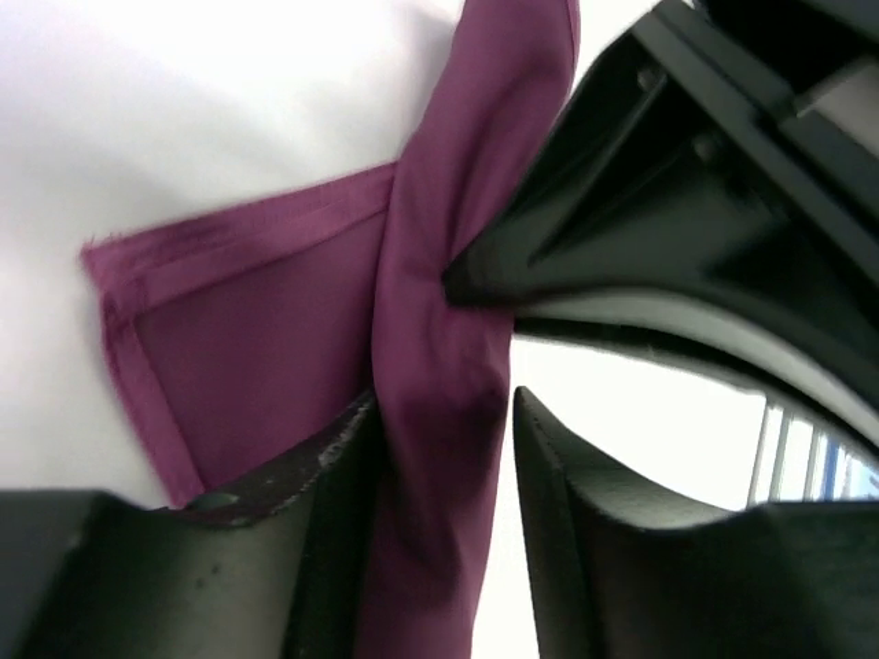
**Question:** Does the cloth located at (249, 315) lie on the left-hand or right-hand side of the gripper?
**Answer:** Left

